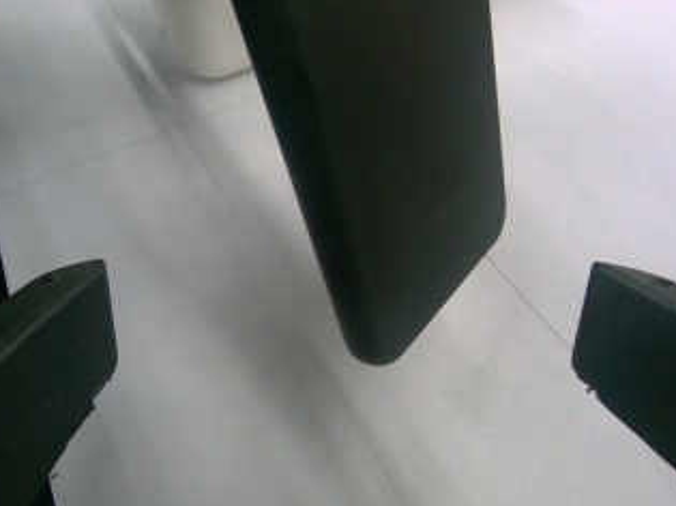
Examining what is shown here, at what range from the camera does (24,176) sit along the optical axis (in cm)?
23.8

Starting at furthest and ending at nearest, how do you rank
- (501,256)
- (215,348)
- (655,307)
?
(501,256), (215,348), (655,307)

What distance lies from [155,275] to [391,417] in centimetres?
12.1

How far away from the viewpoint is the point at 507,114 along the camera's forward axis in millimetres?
274

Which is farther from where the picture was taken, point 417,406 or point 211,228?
point 211,228

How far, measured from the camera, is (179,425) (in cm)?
17.6

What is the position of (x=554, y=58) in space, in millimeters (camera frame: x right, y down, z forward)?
(135, -121, 302)

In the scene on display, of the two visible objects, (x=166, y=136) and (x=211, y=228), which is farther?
(x=166, y=136)

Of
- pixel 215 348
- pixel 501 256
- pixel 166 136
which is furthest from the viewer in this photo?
pixel 166 136

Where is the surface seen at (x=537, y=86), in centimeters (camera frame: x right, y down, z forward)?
(11.8, -9.9, 28.8)

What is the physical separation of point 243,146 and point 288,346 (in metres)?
0.118

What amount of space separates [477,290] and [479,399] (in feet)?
0.159

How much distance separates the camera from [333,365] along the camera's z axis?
0.191 metres

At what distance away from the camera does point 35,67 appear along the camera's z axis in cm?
28.5

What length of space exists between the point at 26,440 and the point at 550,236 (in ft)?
0.734

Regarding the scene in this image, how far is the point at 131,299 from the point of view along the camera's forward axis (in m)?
0.203

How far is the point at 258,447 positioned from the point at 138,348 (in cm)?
6.6

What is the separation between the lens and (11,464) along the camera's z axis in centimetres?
5.6

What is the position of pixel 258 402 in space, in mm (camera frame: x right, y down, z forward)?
(-32, 59, 182)

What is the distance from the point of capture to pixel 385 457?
0.174 metres

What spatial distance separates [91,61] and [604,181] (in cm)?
31.1

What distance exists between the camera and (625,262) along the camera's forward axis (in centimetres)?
22.3

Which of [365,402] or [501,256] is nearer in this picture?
[365,402]
